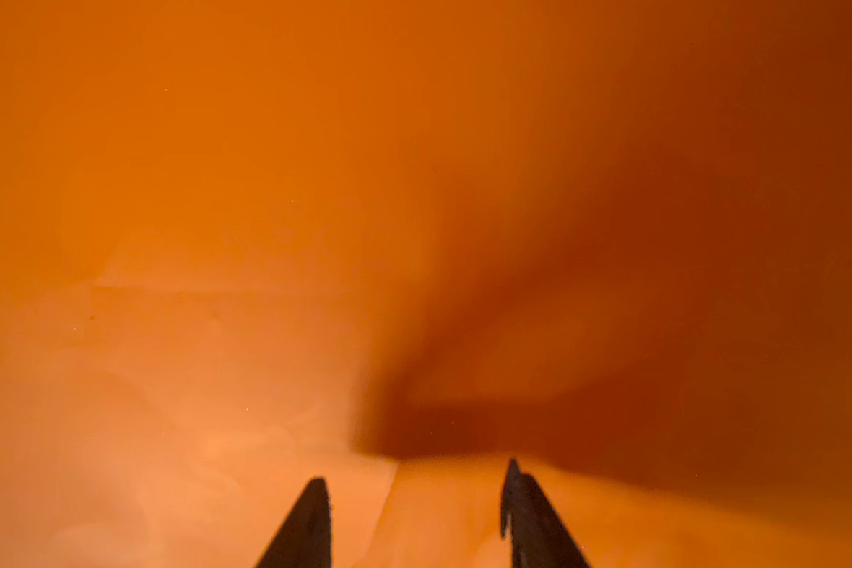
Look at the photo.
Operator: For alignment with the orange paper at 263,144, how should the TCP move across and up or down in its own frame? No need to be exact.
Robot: The sideways and vertical offset from the gripper's axis to the orange paper at 263,144 is 3 cm to the left and 6 cm up.
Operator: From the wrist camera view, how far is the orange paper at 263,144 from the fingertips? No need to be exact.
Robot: From the end effector fingertips to the orange paper at 263,144 it is 7 cm.
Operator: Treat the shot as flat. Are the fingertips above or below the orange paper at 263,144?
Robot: The fingertips appear below the orange paper at 263,144 in the shot.
